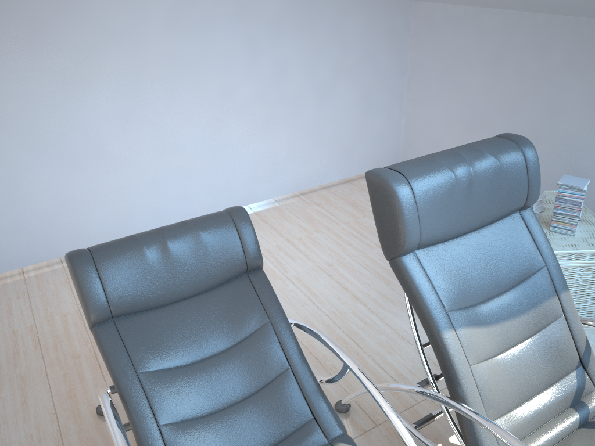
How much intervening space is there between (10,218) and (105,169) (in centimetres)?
68

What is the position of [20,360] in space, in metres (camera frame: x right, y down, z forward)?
(-1.50, 0.75, 2.79)

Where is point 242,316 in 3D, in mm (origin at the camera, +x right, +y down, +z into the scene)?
(-222, 372, 2057)

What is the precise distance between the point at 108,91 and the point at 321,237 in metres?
1.79

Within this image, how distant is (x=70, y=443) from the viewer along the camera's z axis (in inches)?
91.0

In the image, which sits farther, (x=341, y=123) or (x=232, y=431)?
(x=341, y=123)

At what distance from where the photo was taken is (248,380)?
1.94m

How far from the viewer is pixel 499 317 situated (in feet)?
6.28

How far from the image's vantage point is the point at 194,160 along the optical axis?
389cm

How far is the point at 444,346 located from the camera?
5.72ft

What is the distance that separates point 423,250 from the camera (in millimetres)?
1852

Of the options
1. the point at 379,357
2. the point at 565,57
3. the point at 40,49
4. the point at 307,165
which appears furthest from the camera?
the point at 307,165

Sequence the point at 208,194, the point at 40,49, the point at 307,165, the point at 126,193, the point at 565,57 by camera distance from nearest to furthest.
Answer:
1. the point at 40,49
2. the point at 565,57
3. the point at 126,193
4. the point at 208,194
5. the point at 307,165

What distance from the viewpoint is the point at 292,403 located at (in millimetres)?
1909

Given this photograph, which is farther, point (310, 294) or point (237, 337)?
point (310, 294)

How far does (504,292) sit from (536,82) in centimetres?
219

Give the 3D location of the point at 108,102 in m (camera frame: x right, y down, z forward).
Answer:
(-1.25, -0.80, 3.40)

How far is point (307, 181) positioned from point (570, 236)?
7.41ft

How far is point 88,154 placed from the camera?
346 centimetres

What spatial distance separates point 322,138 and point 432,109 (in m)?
0.99

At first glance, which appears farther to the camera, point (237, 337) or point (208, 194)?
point (208, 194)

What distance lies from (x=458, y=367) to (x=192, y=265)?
107 cm

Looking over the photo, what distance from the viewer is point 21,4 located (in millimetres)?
2940
